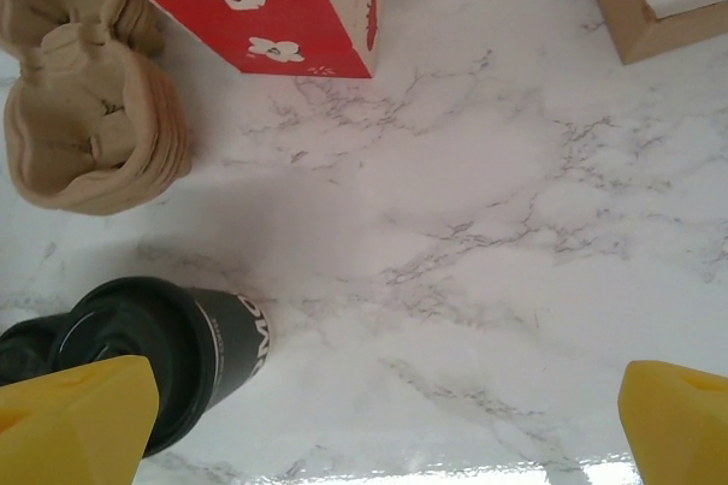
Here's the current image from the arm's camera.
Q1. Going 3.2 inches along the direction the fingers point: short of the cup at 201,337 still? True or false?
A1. true

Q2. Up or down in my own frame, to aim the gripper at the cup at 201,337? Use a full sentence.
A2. It's down.

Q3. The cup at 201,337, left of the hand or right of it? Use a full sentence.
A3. The cup at 201,337 lies to the gripper's left.

